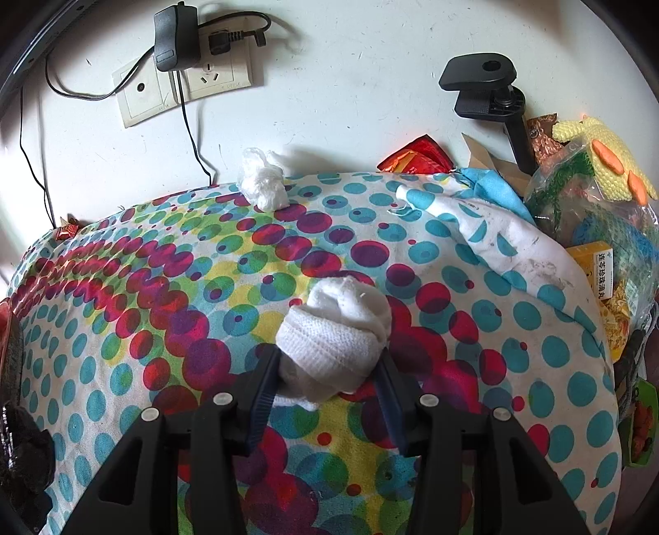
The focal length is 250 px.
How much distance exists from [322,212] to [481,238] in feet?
0.452

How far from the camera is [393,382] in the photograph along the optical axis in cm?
8.5

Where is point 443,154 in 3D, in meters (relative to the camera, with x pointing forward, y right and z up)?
(0.250, 0.142, 0.156)

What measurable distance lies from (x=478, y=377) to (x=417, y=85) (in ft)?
0.916

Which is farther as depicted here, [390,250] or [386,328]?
[390,250]

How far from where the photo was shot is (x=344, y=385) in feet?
0.327

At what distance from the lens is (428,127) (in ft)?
0.769

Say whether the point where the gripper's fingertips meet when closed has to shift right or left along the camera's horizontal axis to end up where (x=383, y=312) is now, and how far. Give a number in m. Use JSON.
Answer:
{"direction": "right", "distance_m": 0.026}

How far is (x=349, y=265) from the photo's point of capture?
0.579ft

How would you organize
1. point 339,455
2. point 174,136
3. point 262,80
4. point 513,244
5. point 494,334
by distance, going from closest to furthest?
1. point 339,455
2. point 494,334
3. point 513,244
4. point 262,80
5. point 174,136

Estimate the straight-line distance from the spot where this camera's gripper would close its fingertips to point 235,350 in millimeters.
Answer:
54

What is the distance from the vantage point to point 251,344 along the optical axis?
141mm

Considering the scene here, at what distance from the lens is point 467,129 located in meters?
0.230

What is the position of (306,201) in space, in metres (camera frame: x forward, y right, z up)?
(0.237, -0.018, 0.081)

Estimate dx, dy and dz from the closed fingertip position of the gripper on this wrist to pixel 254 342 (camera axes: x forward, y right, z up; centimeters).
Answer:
(1.2, -4.2, 0.3)

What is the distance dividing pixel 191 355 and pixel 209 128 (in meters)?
0.241

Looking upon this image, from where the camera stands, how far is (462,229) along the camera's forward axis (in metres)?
0.166

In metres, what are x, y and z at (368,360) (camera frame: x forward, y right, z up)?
(0.099, 0.018, -0.031)

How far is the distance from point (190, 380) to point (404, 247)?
0.175 metres

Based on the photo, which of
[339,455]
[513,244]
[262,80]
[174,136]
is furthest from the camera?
[174,136]

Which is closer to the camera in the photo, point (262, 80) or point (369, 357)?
point (369, 357)

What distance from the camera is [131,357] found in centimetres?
13.4

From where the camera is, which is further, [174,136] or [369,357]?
[174,136]

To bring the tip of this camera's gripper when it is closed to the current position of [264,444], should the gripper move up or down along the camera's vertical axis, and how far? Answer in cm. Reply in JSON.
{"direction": "down", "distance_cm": 4.1}

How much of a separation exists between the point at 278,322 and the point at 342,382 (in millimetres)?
64

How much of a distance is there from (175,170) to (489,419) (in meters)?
0.363

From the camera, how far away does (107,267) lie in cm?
19.5
